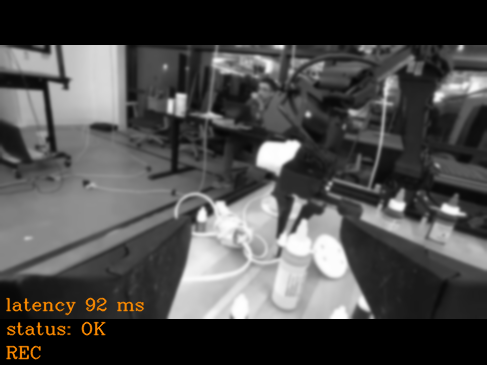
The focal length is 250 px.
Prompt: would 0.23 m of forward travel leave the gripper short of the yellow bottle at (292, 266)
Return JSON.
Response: {"estimate": false}

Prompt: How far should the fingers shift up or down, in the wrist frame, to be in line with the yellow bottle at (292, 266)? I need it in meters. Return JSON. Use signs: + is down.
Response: {"down_m": 0.129}

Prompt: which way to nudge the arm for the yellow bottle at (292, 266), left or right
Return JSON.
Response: {"estimate": "right"}

